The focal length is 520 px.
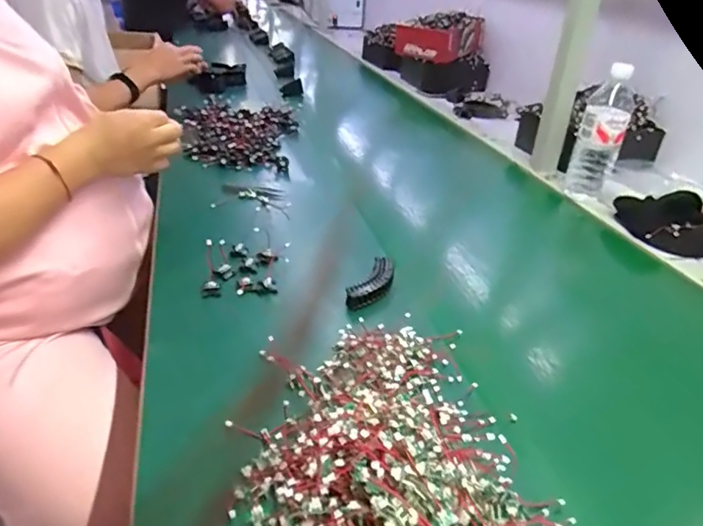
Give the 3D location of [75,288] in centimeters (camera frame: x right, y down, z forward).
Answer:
(-33.2, 3.1, 62.8)

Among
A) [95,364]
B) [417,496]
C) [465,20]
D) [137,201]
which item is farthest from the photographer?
[465,20]

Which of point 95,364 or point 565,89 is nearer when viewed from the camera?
point 95,364

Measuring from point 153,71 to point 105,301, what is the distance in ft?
2.46

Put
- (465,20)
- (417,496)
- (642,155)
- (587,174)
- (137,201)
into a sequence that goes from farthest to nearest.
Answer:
1. (465,20)
2. (642,155)
3. (587,174)
4. (137,201)
5. (417,496)

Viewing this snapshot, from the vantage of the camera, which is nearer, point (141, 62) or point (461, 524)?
point (461, 524)

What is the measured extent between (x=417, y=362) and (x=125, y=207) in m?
0.48

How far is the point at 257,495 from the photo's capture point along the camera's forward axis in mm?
384

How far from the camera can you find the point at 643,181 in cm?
101.2

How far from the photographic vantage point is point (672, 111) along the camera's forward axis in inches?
43.73

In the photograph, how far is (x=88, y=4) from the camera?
106.4 centimetres

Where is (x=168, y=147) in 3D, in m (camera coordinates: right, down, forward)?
(-0.233, -0.148, 0.666)

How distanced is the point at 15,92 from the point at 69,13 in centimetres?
51.5

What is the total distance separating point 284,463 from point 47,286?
384 mm

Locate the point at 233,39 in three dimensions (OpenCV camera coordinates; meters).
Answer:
(-0.531, -1.008, 2.351)

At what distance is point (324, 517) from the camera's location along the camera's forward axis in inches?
13.17

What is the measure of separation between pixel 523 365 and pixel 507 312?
12.6cm

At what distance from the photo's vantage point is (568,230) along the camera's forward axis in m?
1.05

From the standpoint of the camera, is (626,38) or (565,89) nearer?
(565,89)

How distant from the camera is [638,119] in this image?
3.601ft

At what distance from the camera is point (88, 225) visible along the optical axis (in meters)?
0.65

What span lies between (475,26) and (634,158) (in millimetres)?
776

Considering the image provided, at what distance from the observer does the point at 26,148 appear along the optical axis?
0.62m
